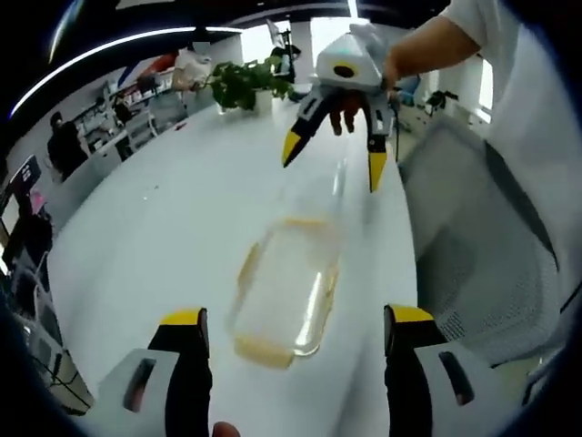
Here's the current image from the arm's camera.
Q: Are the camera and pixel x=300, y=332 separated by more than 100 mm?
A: Yes.
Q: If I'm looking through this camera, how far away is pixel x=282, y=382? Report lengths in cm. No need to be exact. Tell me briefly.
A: The camera is separated from pixel x=282, y=382 by 15 cm.
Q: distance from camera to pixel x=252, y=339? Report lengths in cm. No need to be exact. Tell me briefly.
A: Looking through the camera, pixel x=252, y=339 is about 18 cm away.
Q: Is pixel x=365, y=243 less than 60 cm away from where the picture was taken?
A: Yes.
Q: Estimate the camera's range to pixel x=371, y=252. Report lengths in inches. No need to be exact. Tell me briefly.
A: From the viewpoint of this photo, pixel x=371, y=252 is 10 in away.
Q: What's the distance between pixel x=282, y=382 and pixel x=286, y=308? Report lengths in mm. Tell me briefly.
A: Measured in 3D, the distance from pixel x=282, y=382 to pixel x=286, y=308 is 90 mm.
